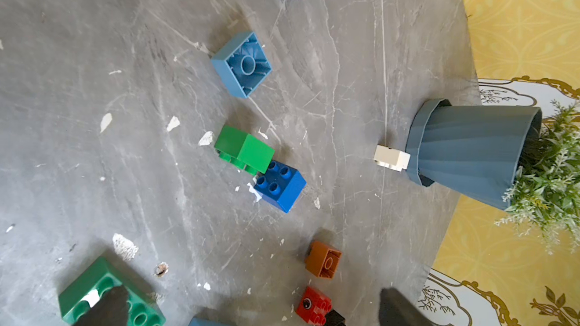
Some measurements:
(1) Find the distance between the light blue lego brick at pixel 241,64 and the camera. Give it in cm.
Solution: 21.6 centimetres
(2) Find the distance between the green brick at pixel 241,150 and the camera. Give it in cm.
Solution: 20.8 centimetres
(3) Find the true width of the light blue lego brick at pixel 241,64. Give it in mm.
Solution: 36 millimetres
